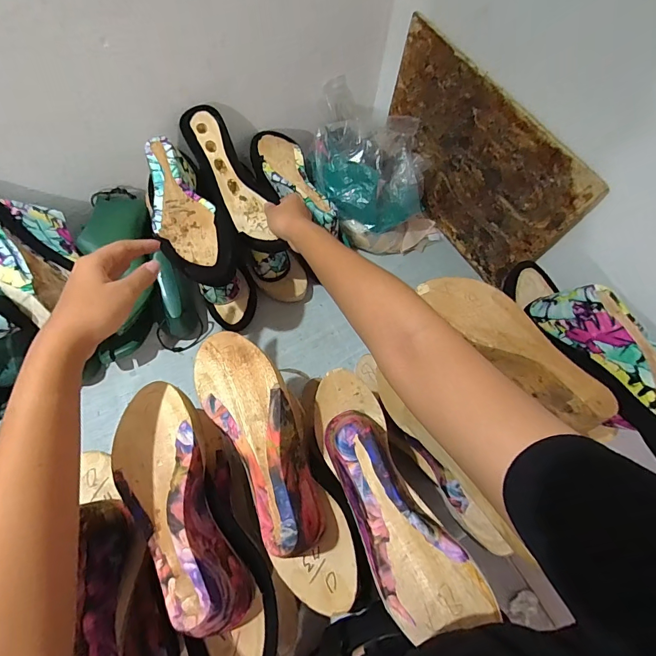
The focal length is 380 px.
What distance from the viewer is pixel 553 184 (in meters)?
0.476

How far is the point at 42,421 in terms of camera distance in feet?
0.822

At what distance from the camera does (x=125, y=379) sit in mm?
575

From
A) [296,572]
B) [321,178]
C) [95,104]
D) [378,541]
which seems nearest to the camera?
[378,541]

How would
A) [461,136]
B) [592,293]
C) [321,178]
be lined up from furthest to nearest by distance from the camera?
1. [321,178]
2. [461,136]
3. [592,293]

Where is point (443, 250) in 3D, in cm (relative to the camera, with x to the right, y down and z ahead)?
(21.4, -14.5, 70.1)

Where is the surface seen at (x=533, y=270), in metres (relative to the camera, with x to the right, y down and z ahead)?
(0.278, -0.079, 0.513)

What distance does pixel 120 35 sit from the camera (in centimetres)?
43.4

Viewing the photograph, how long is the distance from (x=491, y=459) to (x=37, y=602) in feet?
0.908

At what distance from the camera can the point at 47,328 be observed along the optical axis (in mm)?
279

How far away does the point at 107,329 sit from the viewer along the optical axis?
0.992ft

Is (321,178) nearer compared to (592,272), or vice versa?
(592,272)

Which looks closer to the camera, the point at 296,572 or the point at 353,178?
the point at 296,572

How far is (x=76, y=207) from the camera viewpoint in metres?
0.563

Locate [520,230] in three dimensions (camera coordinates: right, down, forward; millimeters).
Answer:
(282, -145, 554)

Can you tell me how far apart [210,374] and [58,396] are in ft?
0.414

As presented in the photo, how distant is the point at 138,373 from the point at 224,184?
31.7 centimetres

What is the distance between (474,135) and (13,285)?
0.641m

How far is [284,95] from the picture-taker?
625mm

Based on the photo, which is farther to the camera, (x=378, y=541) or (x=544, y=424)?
(x=378, y=541)

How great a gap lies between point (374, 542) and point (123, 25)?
0.618 m

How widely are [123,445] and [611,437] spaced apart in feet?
1.891

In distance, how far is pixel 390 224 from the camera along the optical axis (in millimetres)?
629
